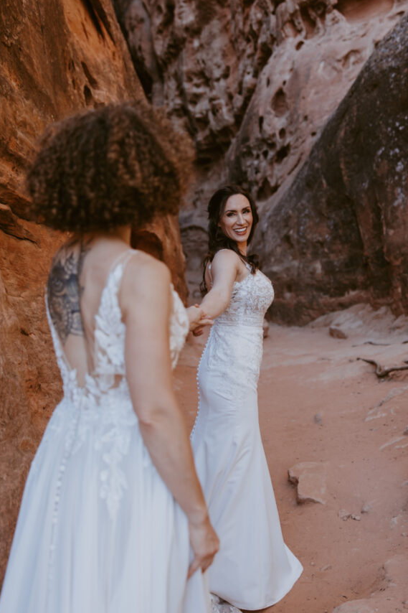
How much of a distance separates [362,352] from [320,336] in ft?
6.84

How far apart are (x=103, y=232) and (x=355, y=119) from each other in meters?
8.31

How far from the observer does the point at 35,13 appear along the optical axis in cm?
452

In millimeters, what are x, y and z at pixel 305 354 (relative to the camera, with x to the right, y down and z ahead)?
(1575, 746, 8020)

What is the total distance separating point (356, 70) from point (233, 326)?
10644mm

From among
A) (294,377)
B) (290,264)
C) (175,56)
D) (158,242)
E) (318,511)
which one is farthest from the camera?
(175,56)

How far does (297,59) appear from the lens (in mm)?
12817

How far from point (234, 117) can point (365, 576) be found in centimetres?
1663

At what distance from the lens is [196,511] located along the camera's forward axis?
4.32 ft

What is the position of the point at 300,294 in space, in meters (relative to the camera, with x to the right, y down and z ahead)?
(1.97, -0.24, 10.51)

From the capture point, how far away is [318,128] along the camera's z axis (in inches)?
457

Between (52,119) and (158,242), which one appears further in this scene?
(158,242)

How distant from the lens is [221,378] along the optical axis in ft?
8.97

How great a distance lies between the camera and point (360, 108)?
847 cm

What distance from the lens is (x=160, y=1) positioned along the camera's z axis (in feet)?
61.6

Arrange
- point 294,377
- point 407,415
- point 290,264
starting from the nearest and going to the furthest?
1. point 407,415
2. point 294,377
3. point 290,264

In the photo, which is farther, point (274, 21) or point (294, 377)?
point (274, 21)

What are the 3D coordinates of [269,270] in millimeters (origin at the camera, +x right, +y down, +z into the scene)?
(1465, -806, 11480)

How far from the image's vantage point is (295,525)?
3436 mm

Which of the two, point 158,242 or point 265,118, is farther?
point 265,118

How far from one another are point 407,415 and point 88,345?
3.80m

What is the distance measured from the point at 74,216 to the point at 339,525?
277 centimetres

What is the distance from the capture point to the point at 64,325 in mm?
1397
